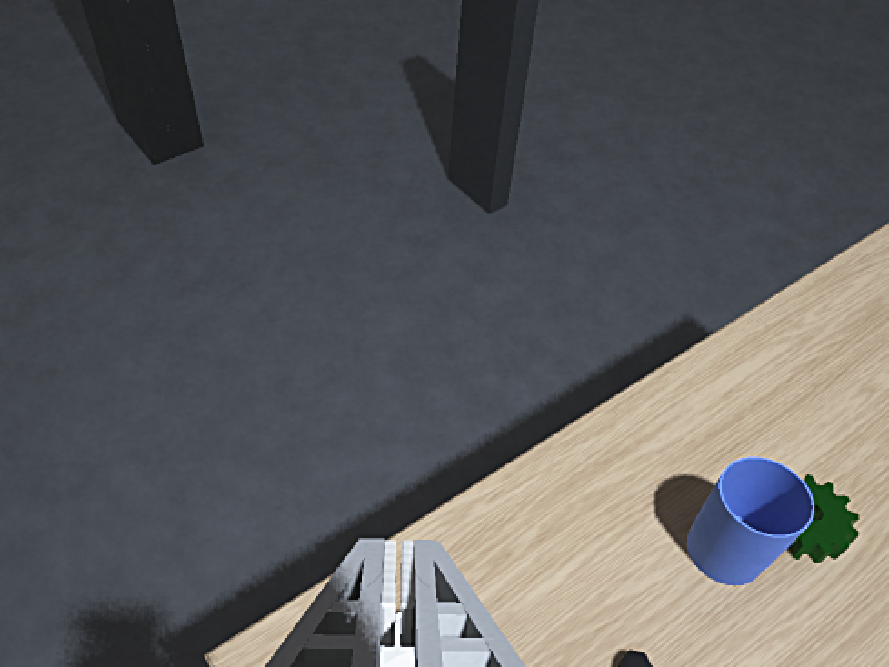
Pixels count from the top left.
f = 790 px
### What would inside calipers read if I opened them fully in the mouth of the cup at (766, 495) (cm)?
4.6

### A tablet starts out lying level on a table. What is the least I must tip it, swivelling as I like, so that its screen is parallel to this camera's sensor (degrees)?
42

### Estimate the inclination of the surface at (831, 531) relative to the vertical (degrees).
90

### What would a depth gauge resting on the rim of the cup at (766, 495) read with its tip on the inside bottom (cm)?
5.7

